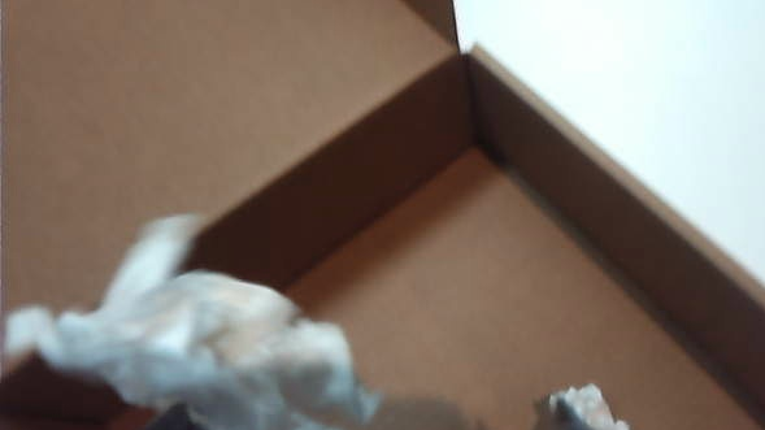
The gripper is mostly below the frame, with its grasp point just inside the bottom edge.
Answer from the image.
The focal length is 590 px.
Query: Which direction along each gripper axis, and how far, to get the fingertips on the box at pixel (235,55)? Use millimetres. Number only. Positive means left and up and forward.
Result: [+66, +14, +158]
